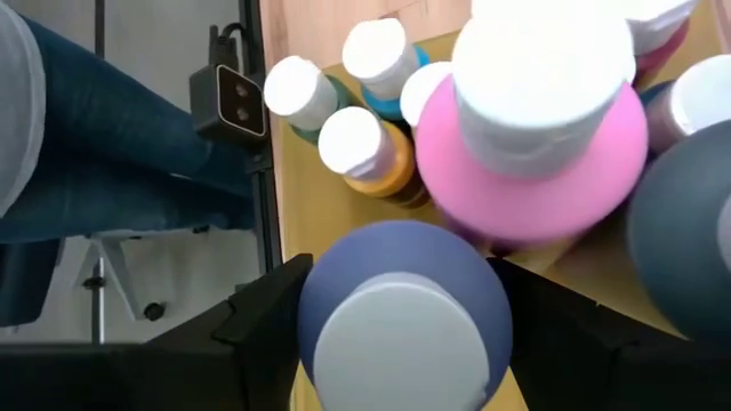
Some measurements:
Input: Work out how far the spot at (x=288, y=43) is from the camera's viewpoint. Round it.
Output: 12 in.
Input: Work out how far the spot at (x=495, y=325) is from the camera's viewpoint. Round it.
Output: 3 in.
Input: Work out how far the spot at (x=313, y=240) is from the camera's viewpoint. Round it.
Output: 10 in.
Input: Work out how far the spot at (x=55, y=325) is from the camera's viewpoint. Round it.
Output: 64 in.
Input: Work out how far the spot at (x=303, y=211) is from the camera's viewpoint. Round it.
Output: 11 in.
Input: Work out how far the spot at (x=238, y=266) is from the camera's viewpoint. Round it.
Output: 51 in.
